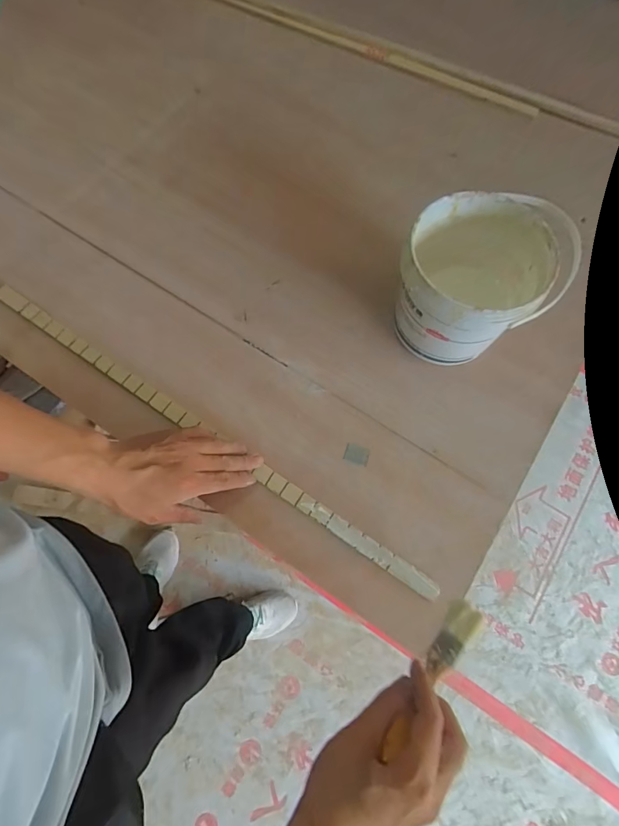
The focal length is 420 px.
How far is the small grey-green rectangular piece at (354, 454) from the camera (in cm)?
52.9
